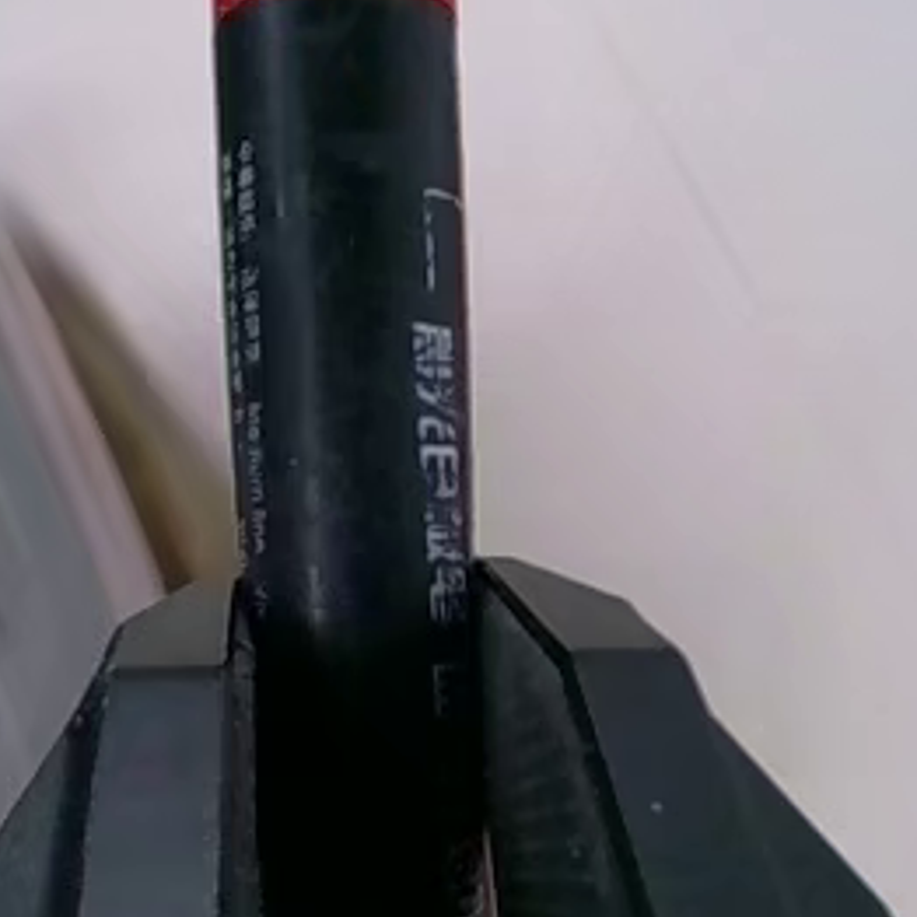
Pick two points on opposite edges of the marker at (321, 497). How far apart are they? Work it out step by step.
Actual span ≈ 1.6 cm
Opposite edges: (238, 501), (469, 492)
Span in pixels = √((469 - 238)² + (501 - 492)²) = 231 px
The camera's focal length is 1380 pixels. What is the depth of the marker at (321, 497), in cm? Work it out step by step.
Distance from the camera = focal length × actual span / span in pixels = 1380 × 1.6 / 231 = 9.6 cm
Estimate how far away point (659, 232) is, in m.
0.446
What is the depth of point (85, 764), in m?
0.072
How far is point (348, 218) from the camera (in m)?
0.092
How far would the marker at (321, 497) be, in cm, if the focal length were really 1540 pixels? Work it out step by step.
Distance from the camera = focal length × actual span / span in pixels = 1540 × 1.6 / 231 = 10.7 cm
